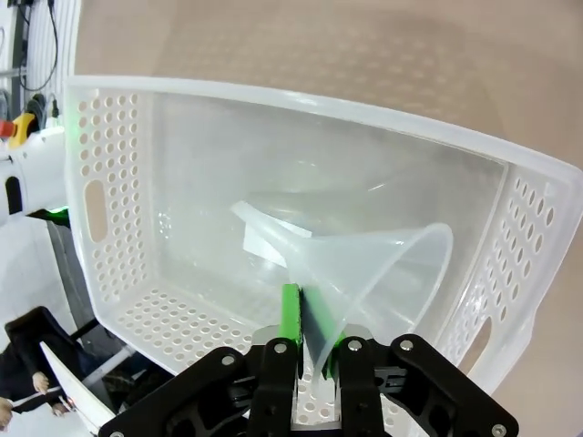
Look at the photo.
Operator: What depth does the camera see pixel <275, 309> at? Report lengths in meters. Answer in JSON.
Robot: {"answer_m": 0.261}
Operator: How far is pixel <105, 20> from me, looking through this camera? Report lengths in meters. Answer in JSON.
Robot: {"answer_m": 0.233}
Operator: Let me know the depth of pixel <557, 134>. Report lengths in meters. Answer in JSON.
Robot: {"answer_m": 0.134}
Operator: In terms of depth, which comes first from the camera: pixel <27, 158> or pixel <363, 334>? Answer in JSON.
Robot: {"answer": "pixel <363, 334>"}
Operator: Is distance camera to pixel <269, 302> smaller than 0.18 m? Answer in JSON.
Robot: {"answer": false}
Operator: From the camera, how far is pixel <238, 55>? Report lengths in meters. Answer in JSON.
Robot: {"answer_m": 0.197}
